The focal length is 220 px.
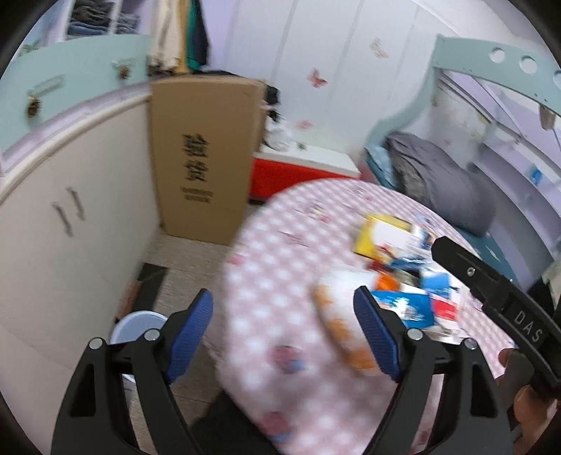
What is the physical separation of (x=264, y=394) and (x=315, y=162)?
4.123 feet

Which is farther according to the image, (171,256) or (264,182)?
(264,182)

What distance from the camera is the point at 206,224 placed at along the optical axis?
105.5 centimetres

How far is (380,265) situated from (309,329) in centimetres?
13.6

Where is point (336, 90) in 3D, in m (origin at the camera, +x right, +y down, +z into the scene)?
(0.361, -0.954, 1.171)

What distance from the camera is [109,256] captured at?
0.610 m

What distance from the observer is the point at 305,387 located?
15.0 cm

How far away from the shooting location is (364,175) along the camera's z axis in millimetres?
1411

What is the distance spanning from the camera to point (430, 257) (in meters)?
0.275

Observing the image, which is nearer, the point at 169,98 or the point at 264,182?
the point at 169,98

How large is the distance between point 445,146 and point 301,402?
6.624ft

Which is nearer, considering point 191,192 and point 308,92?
point 191,192

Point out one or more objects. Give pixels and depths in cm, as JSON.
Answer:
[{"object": "pink checked cloth", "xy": [281, 273], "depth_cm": 23.6}, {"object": "tall cardboard box", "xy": [203, 154], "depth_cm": 79.4}, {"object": "pale blue bin", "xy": [137, 326], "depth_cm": 55.1}]

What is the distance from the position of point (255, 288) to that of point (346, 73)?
58.01 inches

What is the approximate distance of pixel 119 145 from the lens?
549mm

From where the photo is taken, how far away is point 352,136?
55.09 inches

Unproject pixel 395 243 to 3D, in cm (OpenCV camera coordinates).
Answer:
(15.7, 1.3, 27.1)

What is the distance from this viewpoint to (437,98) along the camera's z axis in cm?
107.0
